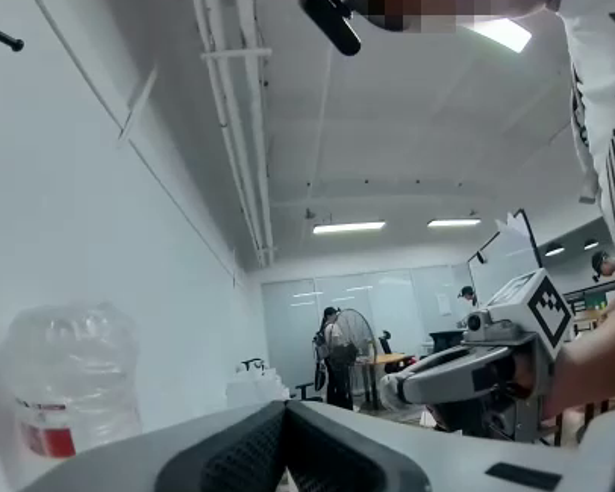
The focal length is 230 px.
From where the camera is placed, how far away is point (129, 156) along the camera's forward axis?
83.0 cm

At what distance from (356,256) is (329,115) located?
100.40 inches

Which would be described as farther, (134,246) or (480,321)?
(134,246)

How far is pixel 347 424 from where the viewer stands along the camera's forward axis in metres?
0.070

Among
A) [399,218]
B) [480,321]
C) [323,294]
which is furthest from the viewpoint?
[399,218]

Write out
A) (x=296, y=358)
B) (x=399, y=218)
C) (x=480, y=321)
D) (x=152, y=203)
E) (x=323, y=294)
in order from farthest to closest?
(x=399, y=218), (x=323, y=294), (x=296, y=358), (x=152, y=203), (x=480, y=321)

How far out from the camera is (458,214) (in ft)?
15.525

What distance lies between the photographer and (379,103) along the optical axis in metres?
2.545

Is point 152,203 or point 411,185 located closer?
point 152,203

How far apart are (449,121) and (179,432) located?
3.859m

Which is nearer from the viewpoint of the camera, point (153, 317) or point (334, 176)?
point (153, 317)

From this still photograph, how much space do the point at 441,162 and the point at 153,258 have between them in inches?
165.30

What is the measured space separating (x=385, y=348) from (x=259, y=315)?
2.257m

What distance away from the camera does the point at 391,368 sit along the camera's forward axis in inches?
130.16

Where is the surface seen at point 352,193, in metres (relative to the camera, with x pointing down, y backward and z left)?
(-0.893, -3.866, -0.744)

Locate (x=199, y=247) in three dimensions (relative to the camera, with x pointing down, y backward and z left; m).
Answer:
(-0.009, -1.660, 0.832)

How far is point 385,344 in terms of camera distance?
3644 millimetres

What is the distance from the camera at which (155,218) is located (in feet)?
3.381

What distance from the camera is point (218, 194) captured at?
8.262ft

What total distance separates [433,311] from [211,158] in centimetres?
462.3

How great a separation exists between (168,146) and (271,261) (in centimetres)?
269.1

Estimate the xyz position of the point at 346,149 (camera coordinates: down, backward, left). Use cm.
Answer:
(-134.1, -314.1, -53.6)

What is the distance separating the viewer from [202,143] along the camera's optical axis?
6.660 feet
